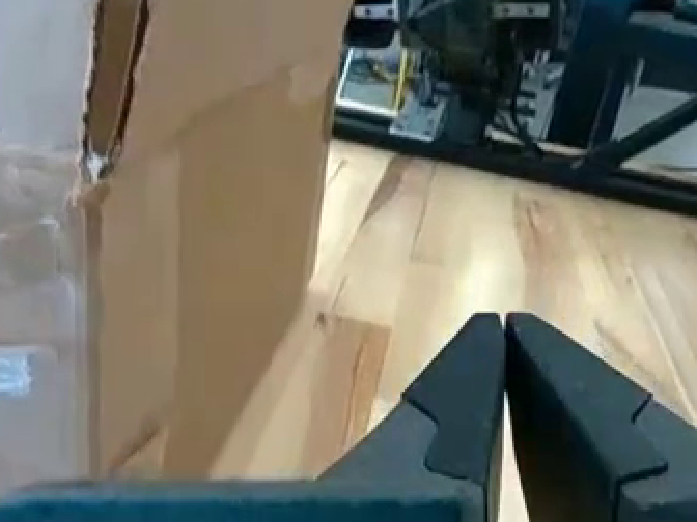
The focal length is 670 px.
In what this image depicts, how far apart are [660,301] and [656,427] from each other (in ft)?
1.439

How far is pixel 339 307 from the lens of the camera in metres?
0.394

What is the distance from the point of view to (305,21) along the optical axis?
0.889 feet

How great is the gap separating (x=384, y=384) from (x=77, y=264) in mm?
190

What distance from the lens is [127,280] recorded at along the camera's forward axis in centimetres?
19.4

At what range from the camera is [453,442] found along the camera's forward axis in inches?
2.54

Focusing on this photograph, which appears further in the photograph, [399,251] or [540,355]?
[399,251]

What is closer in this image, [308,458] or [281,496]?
[281,496]

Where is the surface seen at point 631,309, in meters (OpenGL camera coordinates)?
(0.195, -0.034, -0.442)

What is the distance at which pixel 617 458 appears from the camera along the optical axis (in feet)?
0.197

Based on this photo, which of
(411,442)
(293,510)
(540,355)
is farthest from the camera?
(540,355)

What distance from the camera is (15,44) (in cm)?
15.7

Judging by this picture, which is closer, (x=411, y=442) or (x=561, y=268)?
(x=411, y=442)

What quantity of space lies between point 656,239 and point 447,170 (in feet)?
0.672

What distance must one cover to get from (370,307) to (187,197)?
0.196 m

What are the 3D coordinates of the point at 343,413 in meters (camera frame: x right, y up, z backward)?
(-0.001, -0.070, -0.317)

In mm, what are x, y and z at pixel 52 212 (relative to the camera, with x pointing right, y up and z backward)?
(-70, 12, -172)

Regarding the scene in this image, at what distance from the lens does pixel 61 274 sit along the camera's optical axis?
178mm

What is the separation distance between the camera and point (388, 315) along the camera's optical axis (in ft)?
1.277

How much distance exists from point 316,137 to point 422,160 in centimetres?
31.5

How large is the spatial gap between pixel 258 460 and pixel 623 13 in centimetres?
97.7

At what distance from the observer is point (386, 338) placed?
37.0 cm

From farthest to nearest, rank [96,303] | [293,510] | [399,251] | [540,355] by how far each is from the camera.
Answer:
[399,251] > [96,303] > [540,355] > [293,510]
